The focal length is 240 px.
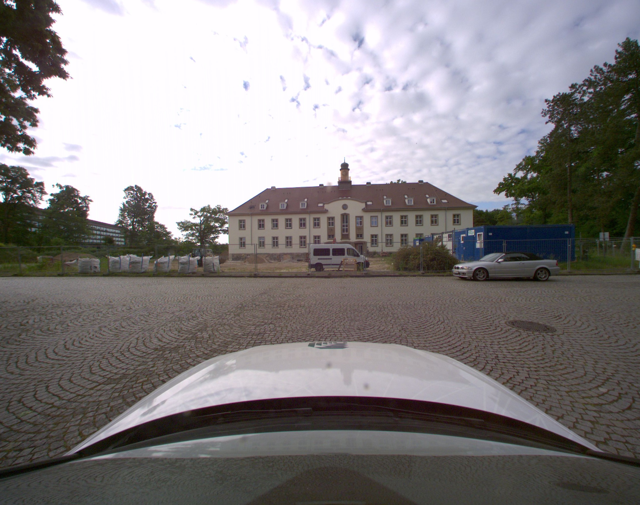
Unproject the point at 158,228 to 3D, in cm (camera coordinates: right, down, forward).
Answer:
(-4992, -678, 7223)

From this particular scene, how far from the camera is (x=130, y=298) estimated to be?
833 centimetres

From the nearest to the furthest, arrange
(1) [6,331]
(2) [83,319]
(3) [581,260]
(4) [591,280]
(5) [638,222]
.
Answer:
1. (1) [6,331]
2. (2) [83,319]
3. (4) [591,280]
4. (3) [581,260]
5. (5) [638,222]

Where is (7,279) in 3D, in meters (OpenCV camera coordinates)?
(-19.85, 1.78, 15.01)

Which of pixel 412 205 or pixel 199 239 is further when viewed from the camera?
pixel 199 239

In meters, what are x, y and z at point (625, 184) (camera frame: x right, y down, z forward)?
(30.37, -6.64, 24.15)

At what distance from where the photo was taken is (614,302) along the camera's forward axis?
6479 millimetres

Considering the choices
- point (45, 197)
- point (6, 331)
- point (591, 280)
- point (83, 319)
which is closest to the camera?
point (6, 331)

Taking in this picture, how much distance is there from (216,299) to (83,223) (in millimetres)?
89669

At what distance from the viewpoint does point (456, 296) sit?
767cm

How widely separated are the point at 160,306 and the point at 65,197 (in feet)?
305

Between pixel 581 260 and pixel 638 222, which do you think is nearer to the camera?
pixel 581 260

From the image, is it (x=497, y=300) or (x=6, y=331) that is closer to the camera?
(x=6, y=331)

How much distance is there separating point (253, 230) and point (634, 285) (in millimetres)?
50024

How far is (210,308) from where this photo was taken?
21.6 feet

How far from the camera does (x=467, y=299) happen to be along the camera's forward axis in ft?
22.9

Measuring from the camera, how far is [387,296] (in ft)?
26.0

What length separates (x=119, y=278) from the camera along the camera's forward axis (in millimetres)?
15276

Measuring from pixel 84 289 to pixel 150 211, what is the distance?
3114 inches

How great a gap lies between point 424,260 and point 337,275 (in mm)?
5919

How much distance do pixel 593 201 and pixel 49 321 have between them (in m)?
41.4

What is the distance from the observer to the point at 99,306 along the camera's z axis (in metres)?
7.24

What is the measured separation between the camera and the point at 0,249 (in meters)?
38.9
